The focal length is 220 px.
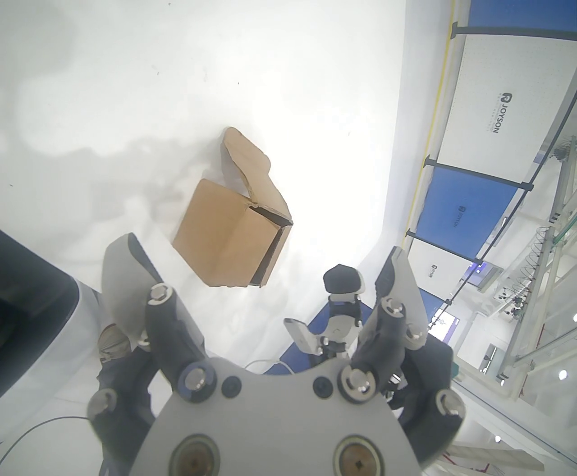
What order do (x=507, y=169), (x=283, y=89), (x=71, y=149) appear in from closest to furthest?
(x=71, y=149), (x=283, y=89), (x=507, y=169)

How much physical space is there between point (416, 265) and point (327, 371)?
487.5 cm

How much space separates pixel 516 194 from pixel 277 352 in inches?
133.73

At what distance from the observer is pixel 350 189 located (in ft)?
1.542

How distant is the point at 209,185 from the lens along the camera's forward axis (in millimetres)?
218

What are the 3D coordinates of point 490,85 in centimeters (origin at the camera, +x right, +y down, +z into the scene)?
(207.6, -150.3, 191.7)

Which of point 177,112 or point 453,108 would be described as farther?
point 453,108

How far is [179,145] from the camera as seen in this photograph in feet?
0.656

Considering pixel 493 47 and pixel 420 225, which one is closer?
pixel 493 47

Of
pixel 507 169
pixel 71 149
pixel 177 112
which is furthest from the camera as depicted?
pixel 507 169

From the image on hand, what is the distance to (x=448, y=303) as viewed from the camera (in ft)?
13.493

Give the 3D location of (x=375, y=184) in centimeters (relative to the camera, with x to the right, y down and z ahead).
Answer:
(24.5, -13.7, 55.0)

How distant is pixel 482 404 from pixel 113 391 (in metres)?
6.524

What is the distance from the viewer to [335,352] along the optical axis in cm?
24.4

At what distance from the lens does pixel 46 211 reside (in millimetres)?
153

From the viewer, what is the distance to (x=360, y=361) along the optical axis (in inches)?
2.66

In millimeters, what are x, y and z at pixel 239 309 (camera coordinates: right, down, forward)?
(-72, 126, 379)

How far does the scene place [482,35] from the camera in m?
1.728

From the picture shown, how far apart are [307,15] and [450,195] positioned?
11.655 ft

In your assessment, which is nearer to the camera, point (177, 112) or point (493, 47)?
point (177, 112)

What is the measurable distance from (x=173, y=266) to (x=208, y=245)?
3.16 inches

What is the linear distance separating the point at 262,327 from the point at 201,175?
35.6 centimetres

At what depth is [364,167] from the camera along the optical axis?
1.534 feet
